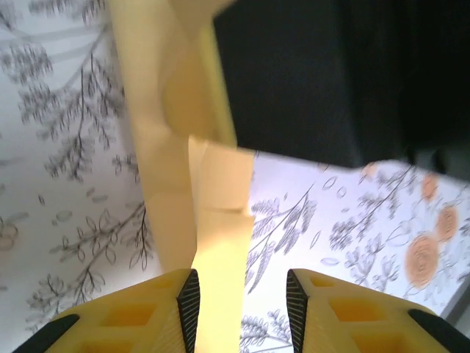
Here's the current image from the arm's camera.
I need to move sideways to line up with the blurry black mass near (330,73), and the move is 2.1cm right.
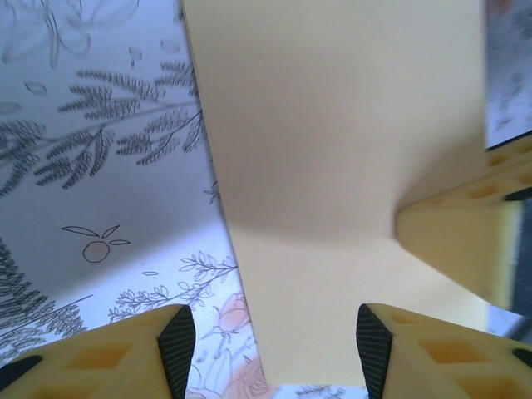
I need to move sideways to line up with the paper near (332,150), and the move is 2.2cm right.
